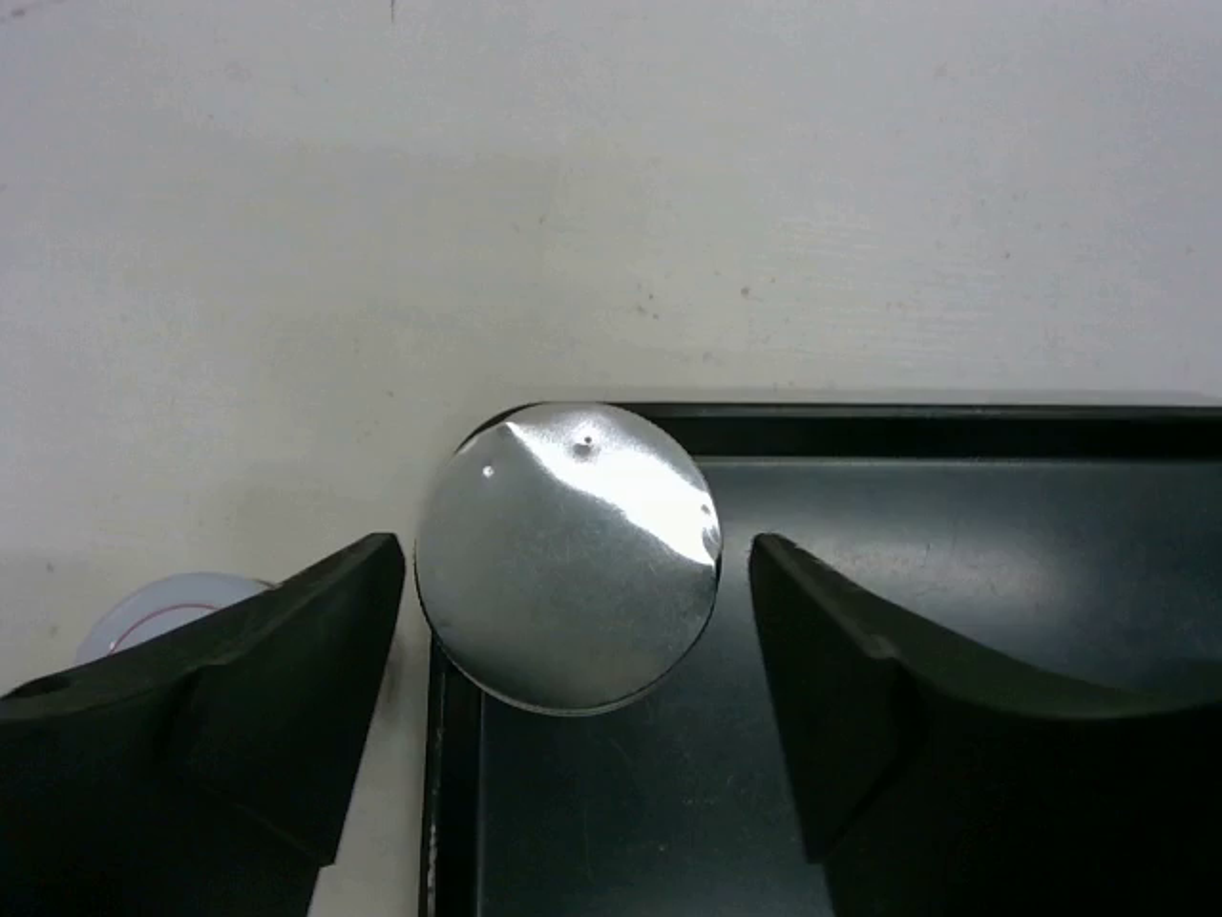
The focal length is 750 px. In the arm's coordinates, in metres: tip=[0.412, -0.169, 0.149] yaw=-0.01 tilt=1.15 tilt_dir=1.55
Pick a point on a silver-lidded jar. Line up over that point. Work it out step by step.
Silver-lidded jar: pixel (568, 554)
Spot straight below the gripper: (573, 552)
Offset right in the image ≈ -0.001 m
Offset up in the image ≈ -0.003 m
Image right, in the arm's axes = (cos(yaw), sin(yaw)) = (cos(-0.01), sin(-0.01)) = (1.000, -0.010)
Image up, in the arm's axes = (-sin(yaw), cos(yaw)) = (0.010, 1.000)
Move = offset right × image right + offset up × image up = -0.001 × (1.000, -0.010) + (-0.003) × (0.010, 1.000) = (-0.001, -0.003) m
New position = tip + move = (0.412, -0.169) + (-0.001, -0.003) = (0.411, -0.172) m
Distance to move = √((-0.001)² + (-0.003)²) = 0.003 m
Lined up to begin with (within 0.02 m)? 0.003 < 0.02, so yes
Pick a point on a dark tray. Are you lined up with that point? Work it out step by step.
Dark tray: pixel (955, 574)
Spot straight below the gripper: (573, 552)
Offset right in the image ≈ 0.145 m
Offset up in the image ≈ 0.012 m (as if seen from straight overhead; perspective puts the point's pixel below the landing spot)
Image right, in the arm's axes = (cos(yaw), sin(yaw)) = (cos(-0.01), sin(-0.01)) = (1.000, -0.010)
Image up, in the arm's axes = (-sin(yaw), cos(yaw)) = (0.010, 1.000)
Move = offset right × image right + offset up × image up = 0.145 × (1.000, -0.010) + 0.012 × (0.010, 1.000) = (0.145, 0.011) m
New position = tip + move = (0.412, -0.169) + (0.145, 0.011) = (0.557, -0.158) m
Distance to move = √(0.145² + 0.011²) = 0.145 m
Lined up (within 0.02 m)? 0.145 ≥ 0.02, so no
